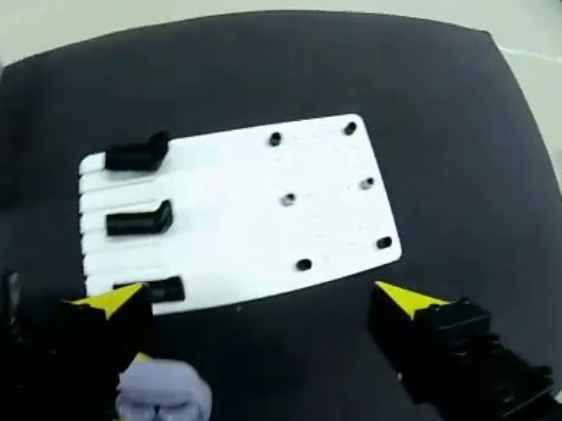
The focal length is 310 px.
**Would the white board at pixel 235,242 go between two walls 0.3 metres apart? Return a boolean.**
true

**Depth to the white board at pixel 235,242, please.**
26 centimetres

